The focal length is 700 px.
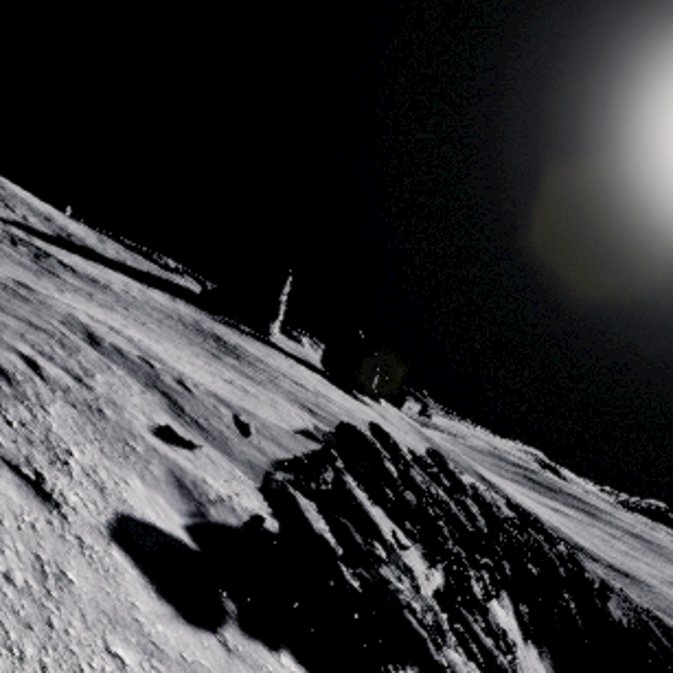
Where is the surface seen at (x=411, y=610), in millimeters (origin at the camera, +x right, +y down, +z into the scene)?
(876, 3258, 8013)

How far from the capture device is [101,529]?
5146 millimetres

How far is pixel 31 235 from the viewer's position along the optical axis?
3822 centimetres

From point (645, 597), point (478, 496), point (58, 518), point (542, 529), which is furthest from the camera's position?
point (645, 597)

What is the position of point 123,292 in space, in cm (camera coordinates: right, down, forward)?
(-972, -187, 3180)

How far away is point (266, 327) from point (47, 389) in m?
54.5

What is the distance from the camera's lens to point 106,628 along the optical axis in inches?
160

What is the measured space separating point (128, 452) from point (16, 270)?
48.3ft

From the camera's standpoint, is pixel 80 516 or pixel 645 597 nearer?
pixel 80 516

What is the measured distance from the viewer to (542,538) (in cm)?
3367

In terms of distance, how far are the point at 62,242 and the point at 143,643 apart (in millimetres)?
44496

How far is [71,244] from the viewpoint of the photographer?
1812 inches

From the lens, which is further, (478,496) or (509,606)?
(478,496)

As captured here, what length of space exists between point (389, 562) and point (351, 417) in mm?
20948

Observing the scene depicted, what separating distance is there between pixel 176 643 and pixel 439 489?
59.9 feet

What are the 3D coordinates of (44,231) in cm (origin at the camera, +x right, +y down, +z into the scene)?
(-1865, -651, 4477)

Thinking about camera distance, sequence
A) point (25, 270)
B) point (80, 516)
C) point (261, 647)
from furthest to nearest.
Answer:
point (25, 270) > point (261, 647) > point (80, 516)

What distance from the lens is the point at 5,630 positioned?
328cm

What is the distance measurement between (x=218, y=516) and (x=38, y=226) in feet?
137

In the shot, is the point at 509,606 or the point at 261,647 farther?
the point at 509,606

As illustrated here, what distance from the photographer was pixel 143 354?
1502 centimetres

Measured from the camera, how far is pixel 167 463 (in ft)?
26.8

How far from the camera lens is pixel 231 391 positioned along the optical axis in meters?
16.8
